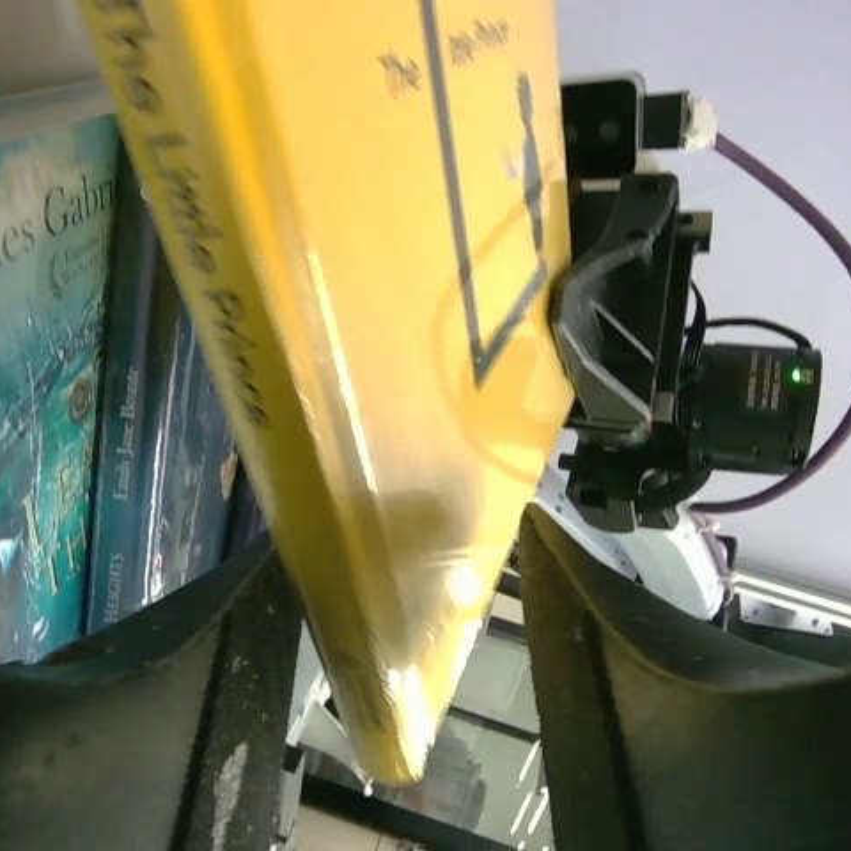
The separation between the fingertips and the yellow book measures 8.0 cm.
